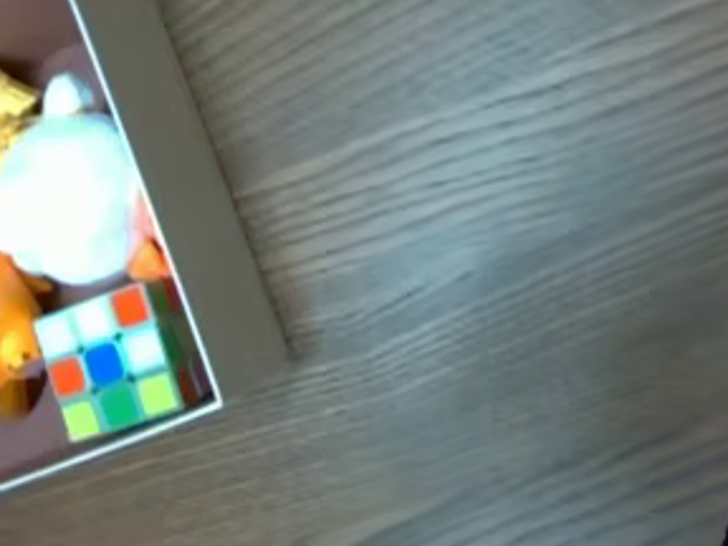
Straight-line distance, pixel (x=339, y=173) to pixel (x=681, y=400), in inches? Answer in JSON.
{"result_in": 7.0}
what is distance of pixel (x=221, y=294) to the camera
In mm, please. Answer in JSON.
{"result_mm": 349}
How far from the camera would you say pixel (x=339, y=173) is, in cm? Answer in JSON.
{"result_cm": 37.9}
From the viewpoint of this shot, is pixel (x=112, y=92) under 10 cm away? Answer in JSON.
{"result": false}
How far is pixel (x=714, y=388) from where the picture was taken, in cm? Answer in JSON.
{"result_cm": 35.2}
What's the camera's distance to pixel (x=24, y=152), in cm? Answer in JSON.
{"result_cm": 33.5}
